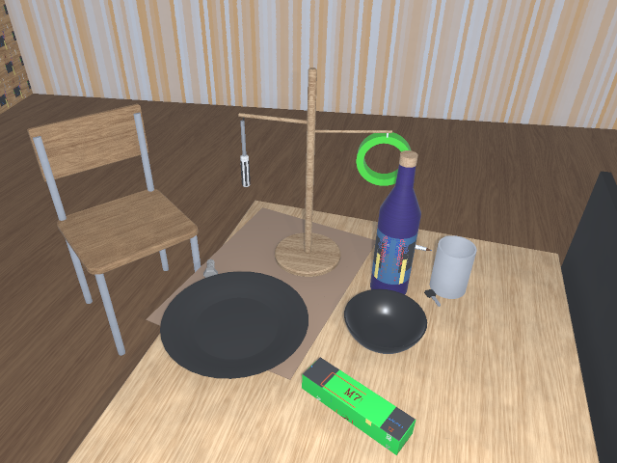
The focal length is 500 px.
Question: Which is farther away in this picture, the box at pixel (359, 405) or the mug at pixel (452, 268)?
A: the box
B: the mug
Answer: B

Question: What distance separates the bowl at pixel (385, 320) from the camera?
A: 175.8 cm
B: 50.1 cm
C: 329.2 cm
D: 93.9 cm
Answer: D

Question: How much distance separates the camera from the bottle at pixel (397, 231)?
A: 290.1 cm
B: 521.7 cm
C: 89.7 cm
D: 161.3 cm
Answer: C

